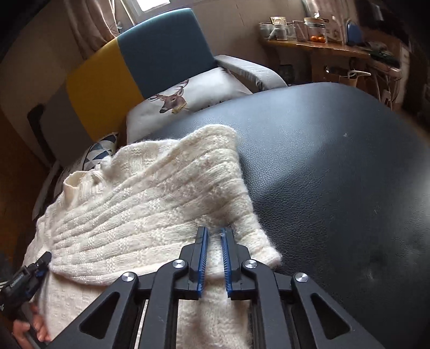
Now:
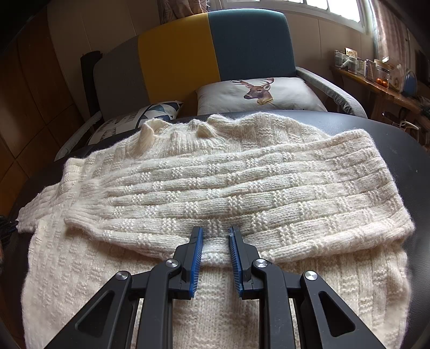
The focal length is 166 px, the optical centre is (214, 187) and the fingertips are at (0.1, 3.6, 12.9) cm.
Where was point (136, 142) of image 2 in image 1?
[64, 198]
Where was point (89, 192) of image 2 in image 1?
[47, 241]
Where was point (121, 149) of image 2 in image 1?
[59, 204]
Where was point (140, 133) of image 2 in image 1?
[64, 190]
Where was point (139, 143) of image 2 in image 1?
[65, 198]
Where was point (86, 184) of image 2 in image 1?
[45, 235]
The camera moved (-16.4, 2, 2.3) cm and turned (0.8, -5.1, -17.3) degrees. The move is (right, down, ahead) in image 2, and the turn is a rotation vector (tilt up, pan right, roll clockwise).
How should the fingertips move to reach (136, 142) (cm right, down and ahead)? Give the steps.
Same point in image 1: (64, 198)
Lens distortion: too large to triangulate
Depth by eye ≈ 22.0 cm
Right of the camera ≈ -11.6 cm
Down from the camera ≈ -6.7 cm
Offset = (right, down, depth) - fingertips = (-11.6, -6.7, 22.0) - (0.1, 3.6, 12.9) = (-11.7, -10.3, 9.1) cm
If I closed now, would that point be between the fingertips? no
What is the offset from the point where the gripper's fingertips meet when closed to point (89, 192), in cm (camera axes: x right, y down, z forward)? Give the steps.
Same point in image 1: (47, 241)
Lens distortion: too large to triangulate
Depth by eye ≈ 17.8 cm
Right of the camera ≈ -17.0 cm
Down from the camera ≈ 0.6 cm
Offset = (right, down, depth) - fingertips = (-17.0, 0.6, 17.8) - (0.1, 3.6, 12.9) = (-17.1, -3.0, 4.9) cm
If I closed now, would that point be between the fingertips? no
